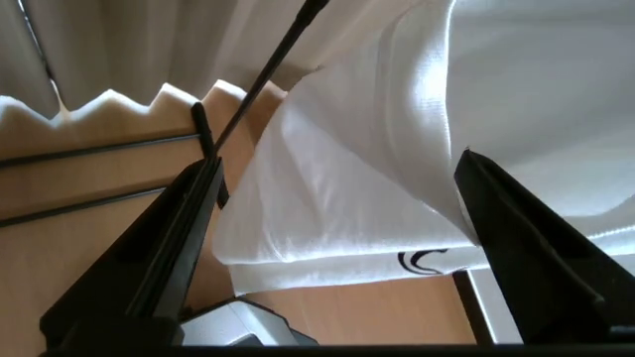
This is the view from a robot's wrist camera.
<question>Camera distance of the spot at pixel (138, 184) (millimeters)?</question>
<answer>1027mm</answer>
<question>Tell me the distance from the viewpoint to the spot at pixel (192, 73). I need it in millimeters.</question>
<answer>1021mm</answer>
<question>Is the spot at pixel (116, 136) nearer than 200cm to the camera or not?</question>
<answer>yep</answer>
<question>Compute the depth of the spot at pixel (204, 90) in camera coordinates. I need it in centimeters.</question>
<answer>113.5cm</answer>
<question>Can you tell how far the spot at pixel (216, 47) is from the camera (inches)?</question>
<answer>35.8in</answer>
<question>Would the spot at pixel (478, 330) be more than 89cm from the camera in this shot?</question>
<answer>yep</answer>
